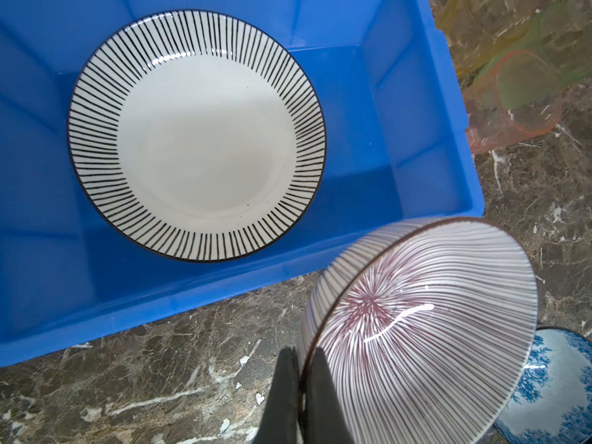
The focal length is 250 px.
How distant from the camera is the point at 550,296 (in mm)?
334

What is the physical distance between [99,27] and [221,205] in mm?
174

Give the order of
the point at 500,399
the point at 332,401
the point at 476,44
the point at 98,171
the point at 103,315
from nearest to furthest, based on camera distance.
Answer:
the point at 332,401 < the point at 500,399 < the point at 103,315 < the point at 98,171 < the point at 476,44

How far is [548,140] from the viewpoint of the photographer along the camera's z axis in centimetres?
36.2

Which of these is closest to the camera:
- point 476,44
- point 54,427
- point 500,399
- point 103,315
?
point 500,399

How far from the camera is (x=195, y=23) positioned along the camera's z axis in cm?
22.2

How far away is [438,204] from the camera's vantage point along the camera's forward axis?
9.64 inches

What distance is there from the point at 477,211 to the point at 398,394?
159mm

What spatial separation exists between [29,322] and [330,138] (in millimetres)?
293

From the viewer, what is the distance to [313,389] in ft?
0.238

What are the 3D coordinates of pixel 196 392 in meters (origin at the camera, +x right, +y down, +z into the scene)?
(-0.097, 0.157, 0.246)

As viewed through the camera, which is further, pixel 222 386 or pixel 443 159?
pixel 222 386

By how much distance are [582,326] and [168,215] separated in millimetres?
541

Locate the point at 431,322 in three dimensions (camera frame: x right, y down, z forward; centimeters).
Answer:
(7.6, 5.2, 13.7)

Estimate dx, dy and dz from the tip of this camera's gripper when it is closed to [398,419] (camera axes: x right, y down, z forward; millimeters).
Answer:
(51, 42, 31)

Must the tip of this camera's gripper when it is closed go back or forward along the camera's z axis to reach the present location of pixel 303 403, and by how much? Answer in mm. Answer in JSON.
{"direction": "back", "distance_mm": 18}

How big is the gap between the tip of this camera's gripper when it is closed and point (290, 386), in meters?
0.021

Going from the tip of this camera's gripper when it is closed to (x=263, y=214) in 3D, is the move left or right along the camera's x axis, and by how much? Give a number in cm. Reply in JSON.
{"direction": "left", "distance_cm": 3.2}

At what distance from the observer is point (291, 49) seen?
29.3 cm

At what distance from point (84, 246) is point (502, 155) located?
51.0 centimetres

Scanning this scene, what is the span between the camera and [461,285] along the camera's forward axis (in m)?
0.127

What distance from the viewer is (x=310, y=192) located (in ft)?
0.734

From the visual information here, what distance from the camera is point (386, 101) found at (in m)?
0.289

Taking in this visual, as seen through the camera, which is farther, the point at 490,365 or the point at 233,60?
the point at 233,60

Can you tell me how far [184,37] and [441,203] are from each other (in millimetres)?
279

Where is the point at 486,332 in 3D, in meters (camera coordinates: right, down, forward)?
(0.096, 0.052, 0.124)

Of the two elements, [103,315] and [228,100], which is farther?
[228,100]
